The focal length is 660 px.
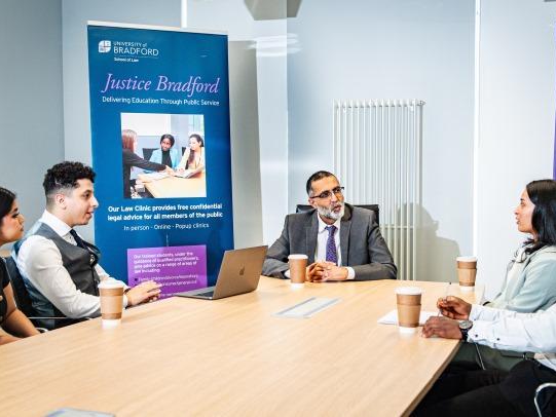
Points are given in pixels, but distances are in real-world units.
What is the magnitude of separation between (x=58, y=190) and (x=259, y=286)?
1.12m

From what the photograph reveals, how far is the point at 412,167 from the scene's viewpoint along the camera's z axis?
17.2 ft

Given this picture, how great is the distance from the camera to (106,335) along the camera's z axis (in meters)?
2.42

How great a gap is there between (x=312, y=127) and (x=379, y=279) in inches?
92.2

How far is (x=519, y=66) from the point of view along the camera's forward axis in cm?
488

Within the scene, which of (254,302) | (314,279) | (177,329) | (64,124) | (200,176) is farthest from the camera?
(64,124)

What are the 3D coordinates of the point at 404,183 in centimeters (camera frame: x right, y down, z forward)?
(102, -20, 526)

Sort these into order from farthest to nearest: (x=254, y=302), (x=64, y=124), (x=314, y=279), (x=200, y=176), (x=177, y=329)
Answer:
(x=64, y=124)
(x=200, y=176)
(x=314, y=279)
(x=254, y=302)
(x=177, y=329)

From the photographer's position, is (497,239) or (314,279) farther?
(497,239)

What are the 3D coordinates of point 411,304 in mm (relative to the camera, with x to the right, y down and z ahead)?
(486, 349, 2374)

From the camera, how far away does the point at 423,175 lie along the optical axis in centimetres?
535

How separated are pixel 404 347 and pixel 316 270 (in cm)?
137

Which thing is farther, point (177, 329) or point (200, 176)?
point (200, 176)

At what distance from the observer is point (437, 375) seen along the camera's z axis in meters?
1.92

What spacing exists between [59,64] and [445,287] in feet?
13.8

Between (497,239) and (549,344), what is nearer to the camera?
(549,344)

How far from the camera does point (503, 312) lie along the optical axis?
2610 millimetres

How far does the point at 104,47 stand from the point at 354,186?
2.20 m

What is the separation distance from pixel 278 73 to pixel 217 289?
10.3ft

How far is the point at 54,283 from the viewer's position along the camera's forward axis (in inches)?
117

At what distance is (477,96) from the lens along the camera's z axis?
510 centimetres

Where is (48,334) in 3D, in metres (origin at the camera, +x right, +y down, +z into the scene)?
(-0.84, 0.46, 2.45)

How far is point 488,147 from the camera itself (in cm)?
504
